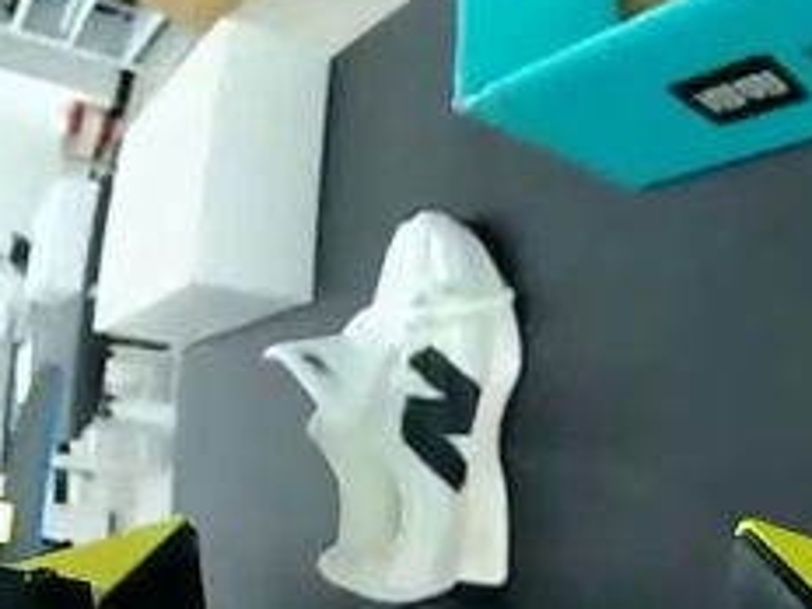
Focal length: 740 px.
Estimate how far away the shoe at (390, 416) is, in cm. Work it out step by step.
Real size ≈ 14.8 cm
Opposite edges: (309, 436), (513, 386)
Size in pixels = √((513 − 309)² + (436 − 386)²) = 210 px
Distance from the camera = focal length × real size ÷ size in pixels = 740 × 14.8 ÷ 210 = 52.2 cm
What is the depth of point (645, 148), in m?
0.414
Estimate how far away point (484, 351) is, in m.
0.518
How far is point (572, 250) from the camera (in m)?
0.513
